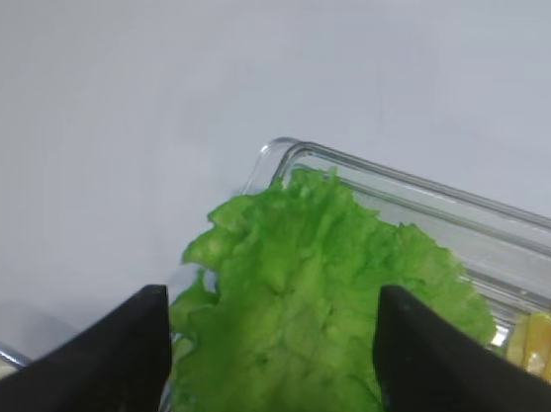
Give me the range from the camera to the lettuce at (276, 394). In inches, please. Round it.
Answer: 7 in
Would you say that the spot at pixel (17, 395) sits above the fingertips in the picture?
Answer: no
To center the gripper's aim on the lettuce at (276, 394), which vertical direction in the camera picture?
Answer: down
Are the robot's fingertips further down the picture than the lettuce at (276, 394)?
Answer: no
